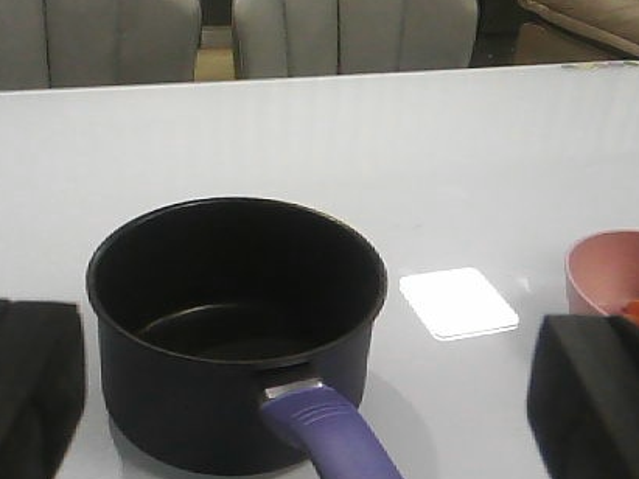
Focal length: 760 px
What depth would a depth sensor at the camera report for the spot at x=518, y=450? [inches] Round it.
Roughly 18 inches
Compute the depth of the spot at x=342, y=160 in camera coordinates. [inches] Round it.
Roughly 30 inches
how far away is the spot at x=409, y=44 from the camera in this shot
[inches] Round it.
Roughly 56 inches
The spot at x=442, y=8 vs the spot at x=415, y=470, which is nearer the lens?
The spot at x=415, y=470
Give the depth of the spot at x=16, y=307 relative to the camera. [inches] Round it.
Roughly 4 inches
is the spot at x=103, y=358 closer than 30 inches to the camera
Return a boolean.
True
What's the spatial distance between the spot at x=342, y=160 and the spot at x=103, y=358? [inches] Round it.
Roughly 16 inches
